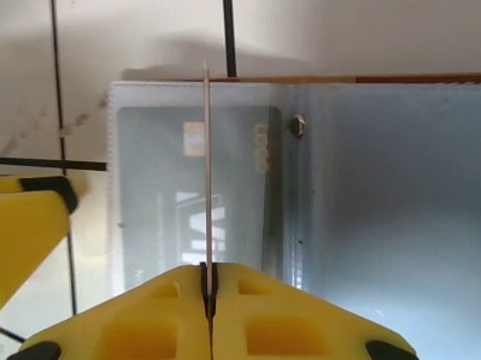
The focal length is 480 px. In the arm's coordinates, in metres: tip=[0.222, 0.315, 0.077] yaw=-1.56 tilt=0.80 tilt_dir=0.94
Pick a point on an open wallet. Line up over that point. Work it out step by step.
Open wallet: pixel (443, 172)
Going straight down, the gripper lands at: (334, 231)
Gap right in the picture ≈ 0.029 m
Gap up in the picture ≈ 0.019 m
Picture right, in the arm's axes = (cos(yaw), sin(yaw)) = (cos(-1.56), sin(-1.56)) = (0.011, -1.000)
Picture up, in the arm's axes = (-sin(yaw), cos(yaw)) = (1.000, 0.011)
Move = gap right × picture right + gap up × picture up = 0.029 × (0.011, -1.000) + 0.019 × (1.000, 0.011) = (0.019, -0.029) m
New position = tip + move = (0.222, 0.315) + (0.019, -0.029) = (0.241, 0.286) m
Length of the move = √(0.019² + (-0.029)²) = 0.035 m
Lined up before moving (within 0.02 m)? 0.035 ≥ 0.02, so no
